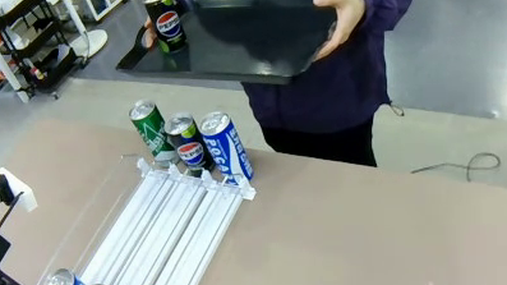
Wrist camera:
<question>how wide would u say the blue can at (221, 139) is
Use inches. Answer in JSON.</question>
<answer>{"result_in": 2.1}</answer>
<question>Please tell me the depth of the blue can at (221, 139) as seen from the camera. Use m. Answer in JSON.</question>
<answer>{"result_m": 0.702}</answer>
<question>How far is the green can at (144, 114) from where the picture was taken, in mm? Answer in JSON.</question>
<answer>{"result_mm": 760}</answer>
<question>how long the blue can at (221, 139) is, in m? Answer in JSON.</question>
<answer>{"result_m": 0.109}</answer>
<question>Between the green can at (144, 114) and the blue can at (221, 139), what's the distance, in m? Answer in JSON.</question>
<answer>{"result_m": 0.164}</answer>
